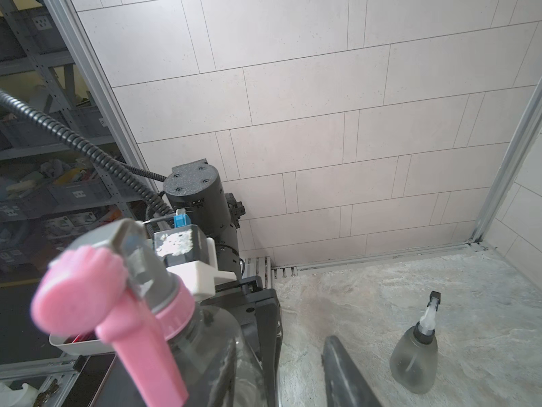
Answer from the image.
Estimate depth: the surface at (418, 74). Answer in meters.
approx. 0.535 meters
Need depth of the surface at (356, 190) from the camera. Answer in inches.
approx. 27.1 inches
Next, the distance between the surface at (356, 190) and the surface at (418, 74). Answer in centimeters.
approx. 30.2 centimeters
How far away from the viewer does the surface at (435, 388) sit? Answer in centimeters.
approx. 44.6 centimeters
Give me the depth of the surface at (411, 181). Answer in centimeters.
approx. 67.5 centimeters
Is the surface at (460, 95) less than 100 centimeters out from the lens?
yes
